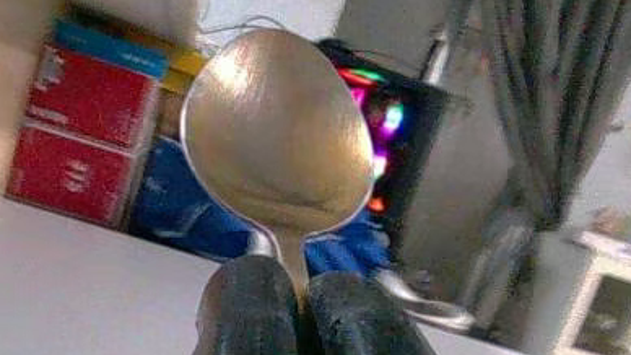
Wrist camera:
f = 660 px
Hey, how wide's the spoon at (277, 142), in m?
0.043 meters

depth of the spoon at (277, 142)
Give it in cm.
13.1 centimeters

